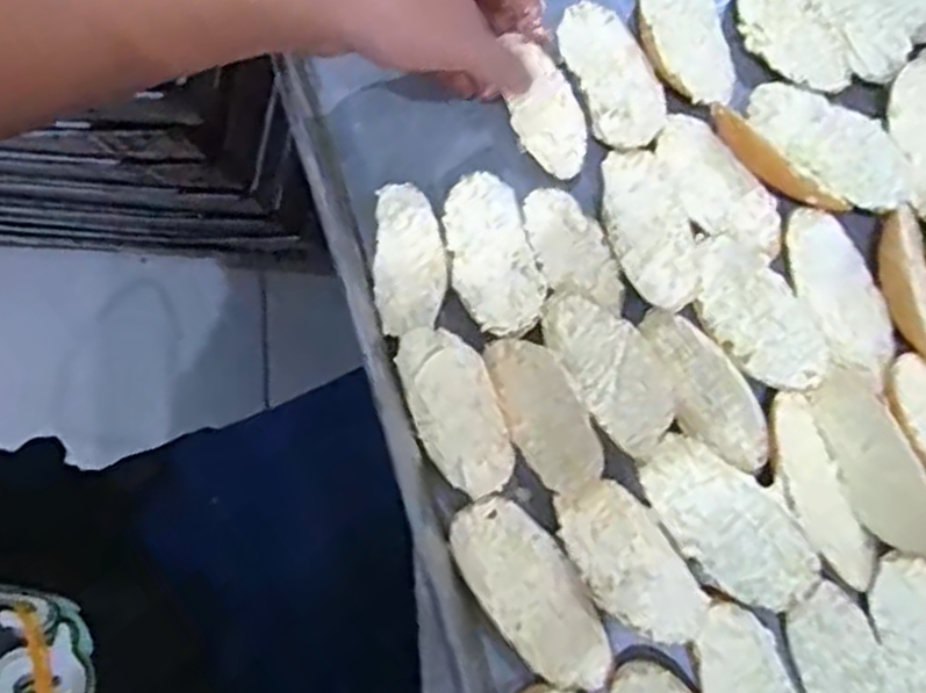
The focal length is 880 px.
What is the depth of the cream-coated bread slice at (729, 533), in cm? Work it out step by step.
Opposite edges: (656, 449), (801, 599)
Real size: about 9.3 cm
Size in the image = sqrt((801 - 656)^2 + (599 - 449)^2) = 209 px
Depth = focal length * real size / size in the image = 880 * 9.3 / 209 = 39.2 cm
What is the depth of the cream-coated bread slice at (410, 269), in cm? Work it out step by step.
Opposite edges: (404, 183), (404, 334)
Real size: about 7.6 cm
Size in the image = 334 - 183 = 151 px
Depth = focal length * real size / size in the image = 880 * 7.6 / 151 = 44.3 cm
